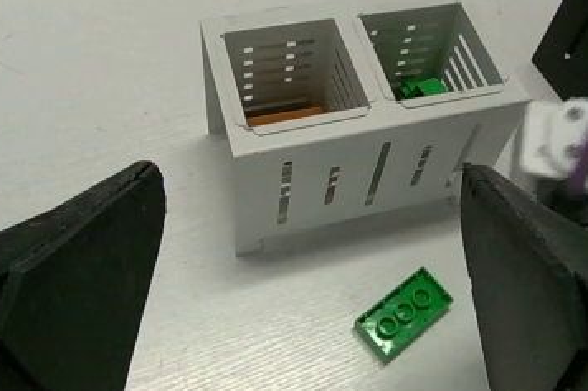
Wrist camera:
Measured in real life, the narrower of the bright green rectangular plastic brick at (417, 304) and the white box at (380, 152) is the bright green rectangular plastic brick.
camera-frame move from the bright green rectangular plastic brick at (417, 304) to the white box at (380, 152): 1.1 inches to the left, 4.2 inches up and 1.6 inches back
